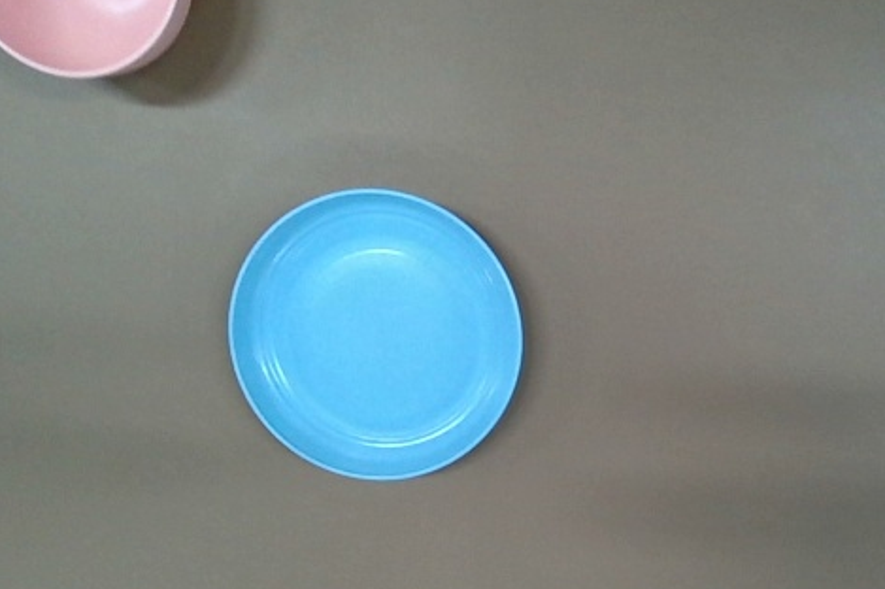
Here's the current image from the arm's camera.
The estimated width of the blue plate is 20 centimeters.
The distance from the camera to the blue plate is 51 centimeters.
